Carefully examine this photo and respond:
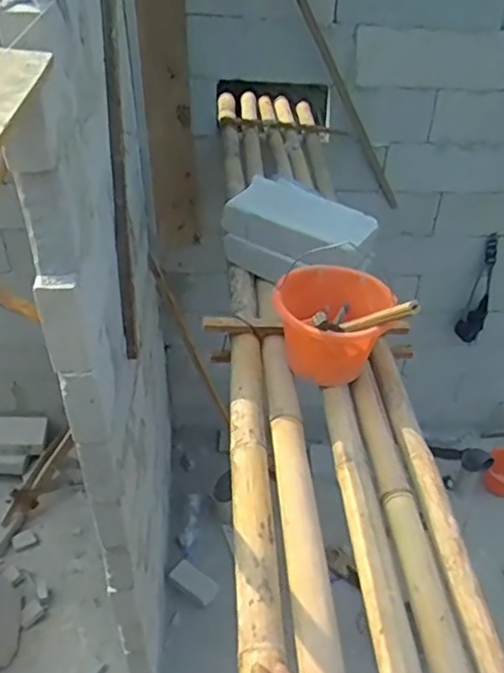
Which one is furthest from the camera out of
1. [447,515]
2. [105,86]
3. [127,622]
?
[127,622]

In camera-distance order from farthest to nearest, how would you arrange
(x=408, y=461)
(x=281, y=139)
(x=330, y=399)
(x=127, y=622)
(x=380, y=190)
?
(x=380, y=190)
(x=281, y=139)
(x=127, y=622)
(x=330, y=399)
(x=408, y=461)

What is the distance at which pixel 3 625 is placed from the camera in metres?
2.475

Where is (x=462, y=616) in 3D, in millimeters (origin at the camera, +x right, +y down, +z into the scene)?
(304, 405, 849)

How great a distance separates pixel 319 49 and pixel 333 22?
0.306 m

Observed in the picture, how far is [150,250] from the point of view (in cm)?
250.2

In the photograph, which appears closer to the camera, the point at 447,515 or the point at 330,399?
the point at 447,515

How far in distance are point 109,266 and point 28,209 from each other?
0.489m

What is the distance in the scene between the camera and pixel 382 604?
865mm

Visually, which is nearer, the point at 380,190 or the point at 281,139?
the point at 281,139

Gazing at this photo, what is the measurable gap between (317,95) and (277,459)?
2.115 m

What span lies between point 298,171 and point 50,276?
4.114 feet

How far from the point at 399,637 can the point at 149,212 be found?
1.965 meters

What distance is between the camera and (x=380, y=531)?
3.163 feet

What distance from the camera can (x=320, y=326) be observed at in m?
1.113

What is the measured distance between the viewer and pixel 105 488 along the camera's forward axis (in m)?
1.544

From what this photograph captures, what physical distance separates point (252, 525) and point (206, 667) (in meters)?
1.841

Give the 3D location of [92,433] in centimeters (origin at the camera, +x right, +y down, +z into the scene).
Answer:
(-35.9, 21.9, 139.4)

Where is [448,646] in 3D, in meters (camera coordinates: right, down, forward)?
(0.272, 0.428, 0.809)

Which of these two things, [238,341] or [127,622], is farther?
[127,622]

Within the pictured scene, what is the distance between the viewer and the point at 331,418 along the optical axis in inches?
46.98

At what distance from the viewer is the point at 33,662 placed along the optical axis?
2.454 metres

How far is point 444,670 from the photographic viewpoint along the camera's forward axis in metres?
0.786
